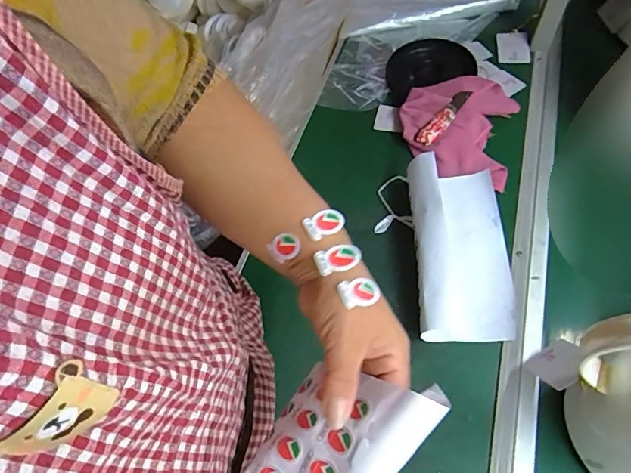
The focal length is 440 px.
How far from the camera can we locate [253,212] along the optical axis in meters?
0.333

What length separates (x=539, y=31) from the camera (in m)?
0.725

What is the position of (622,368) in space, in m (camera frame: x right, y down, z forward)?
(0.254, 0.109, 0.364)

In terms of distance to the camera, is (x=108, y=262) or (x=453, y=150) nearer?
(x=108, y=262)

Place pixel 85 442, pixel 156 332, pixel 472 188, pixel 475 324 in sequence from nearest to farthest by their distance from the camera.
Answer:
pixel 85 442 → pixel 156 332 → pixel 475 324 → pixel 472 188

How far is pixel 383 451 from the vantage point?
0.868ft

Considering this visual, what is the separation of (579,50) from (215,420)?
0.885 metres

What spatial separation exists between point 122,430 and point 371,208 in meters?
0.466

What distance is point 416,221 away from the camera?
54.3cm

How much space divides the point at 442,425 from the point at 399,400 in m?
0.228

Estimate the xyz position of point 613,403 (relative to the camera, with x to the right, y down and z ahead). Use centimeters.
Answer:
(25.6, 14.4, 37.8)

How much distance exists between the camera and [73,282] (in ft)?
0.632

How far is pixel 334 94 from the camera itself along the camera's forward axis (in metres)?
0.740

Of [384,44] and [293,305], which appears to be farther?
[384,44]

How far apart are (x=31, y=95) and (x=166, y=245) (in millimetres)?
100

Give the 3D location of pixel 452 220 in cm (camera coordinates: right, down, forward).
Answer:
(18.1, -2.2, 58.2)

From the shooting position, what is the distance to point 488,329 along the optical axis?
1.648ft

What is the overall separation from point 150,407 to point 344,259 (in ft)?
0.495

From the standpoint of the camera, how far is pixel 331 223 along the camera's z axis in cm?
32.0

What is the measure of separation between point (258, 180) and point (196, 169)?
0.157 feet

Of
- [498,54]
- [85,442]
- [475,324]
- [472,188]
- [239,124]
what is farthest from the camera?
[498,54]

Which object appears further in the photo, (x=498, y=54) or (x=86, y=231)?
(x=498, y=54)

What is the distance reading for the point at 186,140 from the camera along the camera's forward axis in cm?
32.9
